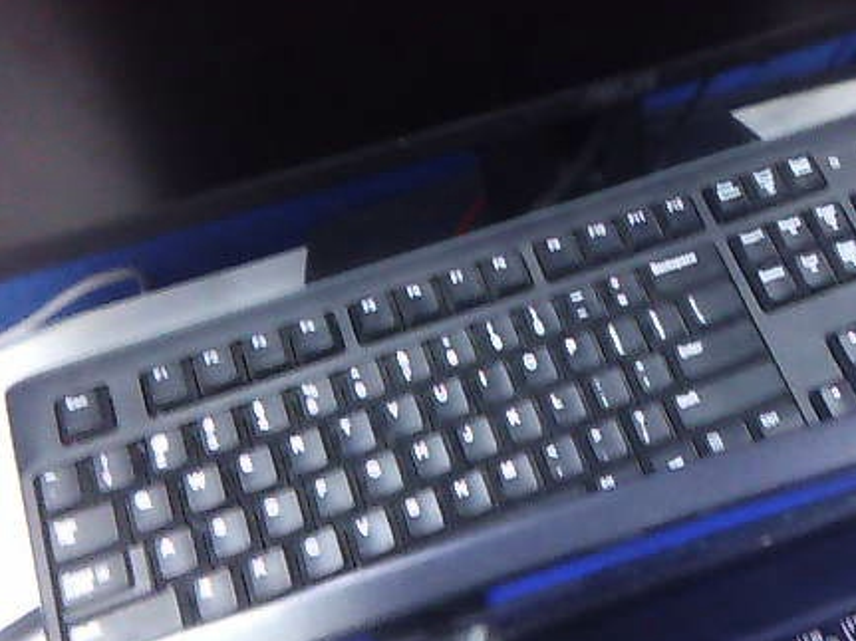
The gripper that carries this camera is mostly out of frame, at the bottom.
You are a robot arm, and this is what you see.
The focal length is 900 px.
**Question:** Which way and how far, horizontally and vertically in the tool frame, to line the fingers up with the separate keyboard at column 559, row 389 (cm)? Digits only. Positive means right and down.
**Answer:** [0.9, 14.0]

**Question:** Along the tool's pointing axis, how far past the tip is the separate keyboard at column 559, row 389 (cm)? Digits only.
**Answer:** 23.1

